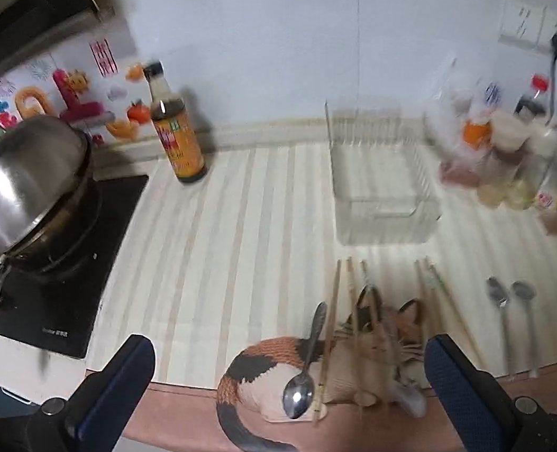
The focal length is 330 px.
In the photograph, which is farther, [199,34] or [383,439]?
[199,34]

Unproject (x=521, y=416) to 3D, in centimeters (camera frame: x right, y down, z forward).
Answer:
(6.4, 4.9, 5.6)

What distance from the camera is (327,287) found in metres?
0.45

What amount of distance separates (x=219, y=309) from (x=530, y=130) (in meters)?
0.55

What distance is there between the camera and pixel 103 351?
41.9 cm

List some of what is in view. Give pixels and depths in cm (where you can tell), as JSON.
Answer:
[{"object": "spoon", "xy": [303, 378], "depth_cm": 36.9}, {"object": "cat-shaped mat", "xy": [264, 371], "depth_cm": 38.3}, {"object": "counter", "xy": [233, 221], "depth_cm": 54.4}, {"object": "clear rack", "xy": [384, 195]}]

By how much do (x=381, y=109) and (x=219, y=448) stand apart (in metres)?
0.62

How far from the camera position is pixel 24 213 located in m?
0.40

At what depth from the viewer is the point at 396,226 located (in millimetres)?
436

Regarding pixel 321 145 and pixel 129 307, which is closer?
pixel 129 307

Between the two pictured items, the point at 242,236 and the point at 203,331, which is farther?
the point at 242,236

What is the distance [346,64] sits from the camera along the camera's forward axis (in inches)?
20.48

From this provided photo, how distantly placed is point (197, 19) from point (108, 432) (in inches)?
22.62

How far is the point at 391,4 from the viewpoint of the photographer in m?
0.42

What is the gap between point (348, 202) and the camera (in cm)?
39.8

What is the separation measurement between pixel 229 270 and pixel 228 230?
78mm

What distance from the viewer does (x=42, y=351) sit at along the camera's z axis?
1.392ft

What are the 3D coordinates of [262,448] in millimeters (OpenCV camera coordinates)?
(-21, 263, 321)
